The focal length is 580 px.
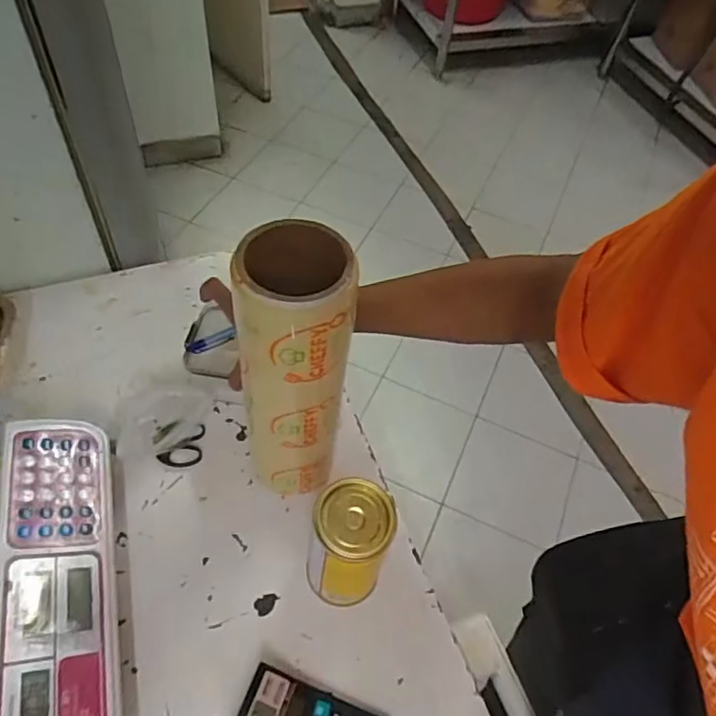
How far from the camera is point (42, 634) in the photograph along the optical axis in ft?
1.557

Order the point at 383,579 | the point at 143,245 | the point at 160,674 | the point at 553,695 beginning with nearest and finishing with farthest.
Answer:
the point at 553,695 < the point at 160,674 < the point at 383,579 < the point at 143,245

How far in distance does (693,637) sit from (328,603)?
0.358 meters

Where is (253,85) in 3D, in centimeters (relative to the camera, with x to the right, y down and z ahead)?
(-41.1, -107.1, 225.7)

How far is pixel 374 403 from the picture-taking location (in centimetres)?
166.9

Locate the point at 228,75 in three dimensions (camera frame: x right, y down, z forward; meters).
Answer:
(-0.475, -1.036, 2.108)

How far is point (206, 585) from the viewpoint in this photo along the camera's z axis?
1.899 feet

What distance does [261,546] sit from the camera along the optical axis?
0.610 m

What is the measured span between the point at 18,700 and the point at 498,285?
49.9 centimetres

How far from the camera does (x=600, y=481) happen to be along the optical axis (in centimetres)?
167.9

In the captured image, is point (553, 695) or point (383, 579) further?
point (383, 579)

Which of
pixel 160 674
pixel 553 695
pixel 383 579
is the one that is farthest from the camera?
pixel 383 579

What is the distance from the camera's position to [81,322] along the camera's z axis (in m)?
0.749

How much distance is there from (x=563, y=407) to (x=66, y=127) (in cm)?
149.0

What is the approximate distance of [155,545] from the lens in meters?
0.593

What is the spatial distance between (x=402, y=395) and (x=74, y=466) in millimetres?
1176

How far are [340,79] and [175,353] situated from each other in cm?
198.1

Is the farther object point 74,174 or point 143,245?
point 143,245

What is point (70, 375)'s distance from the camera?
0.712 metres

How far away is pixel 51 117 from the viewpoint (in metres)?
0.611

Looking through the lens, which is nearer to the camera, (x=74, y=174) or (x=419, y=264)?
(x=74, y=174)

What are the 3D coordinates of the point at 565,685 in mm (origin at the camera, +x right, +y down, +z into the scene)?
(156, 246, 444)

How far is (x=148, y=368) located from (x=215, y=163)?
5.465 feet
